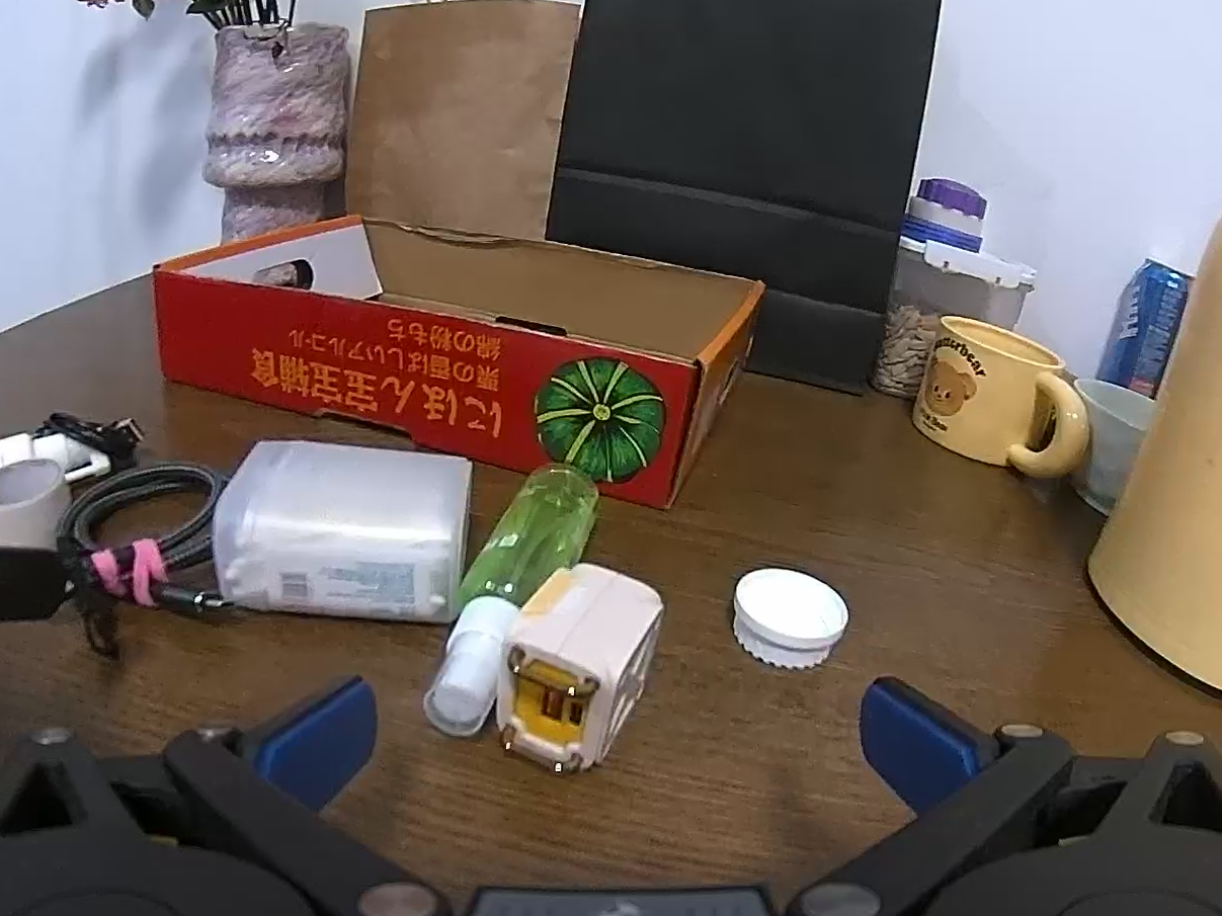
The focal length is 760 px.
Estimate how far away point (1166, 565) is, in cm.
28.1
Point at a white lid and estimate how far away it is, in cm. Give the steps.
Position in the image: (791, 617)
Endpoints: (733, 611), (846, 627)
Size in the image = sqrt((846 - 733)^2 + (627 - 611)^2) = 114 px
Real size ≈ 4.2 cm
Depth = focal length * real size / size in the image = 760 * 4.2 / 114 = 28.0 cm
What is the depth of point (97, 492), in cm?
26.6
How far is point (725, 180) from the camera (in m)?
0.504
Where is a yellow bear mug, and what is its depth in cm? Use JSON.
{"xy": [991, 393], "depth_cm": 44.8}
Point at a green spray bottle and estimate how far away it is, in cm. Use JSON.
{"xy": [525, 555], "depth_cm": 25.2}
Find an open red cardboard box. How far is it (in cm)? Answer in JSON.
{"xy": [419, 383], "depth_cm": 35.1}
